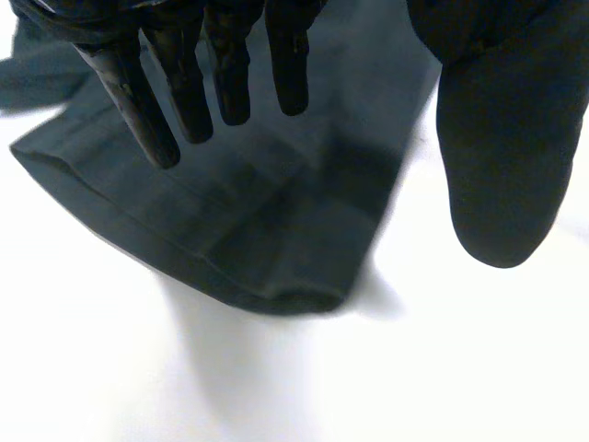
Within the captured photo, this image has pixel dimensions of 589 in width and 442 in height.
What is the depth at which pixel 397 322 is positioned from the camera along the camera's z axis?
9.75 inches

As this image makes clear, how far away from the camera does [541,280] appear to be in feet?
0.858

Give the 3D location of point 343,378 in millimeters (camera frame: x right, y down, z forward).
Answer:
(31, 100, 232)

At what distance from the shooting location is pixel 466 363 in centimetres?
23.6

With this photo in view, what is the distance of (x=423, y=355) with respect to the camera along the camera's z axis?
0.238m

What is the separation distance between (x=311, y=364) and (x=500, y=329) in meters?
0.132

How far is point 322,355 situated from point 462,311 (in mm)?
103

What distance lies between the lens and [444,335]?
0.800ft

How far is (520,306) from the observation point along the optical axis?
25.3cm

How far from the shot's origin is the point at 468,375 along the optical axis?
232mm

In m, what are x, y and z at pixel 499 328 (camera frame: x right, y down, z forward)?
(0.140, 0.072, 0.246)

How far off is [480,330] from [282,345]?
13.6 cm

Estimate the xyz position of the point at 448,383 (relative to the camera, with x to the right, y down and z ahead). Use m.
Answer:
(0.098, 0.102, 0.230)

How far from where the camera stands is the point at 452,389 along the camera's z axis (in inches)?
8.99

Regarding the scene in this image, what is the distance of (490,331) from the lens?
0.245 metres
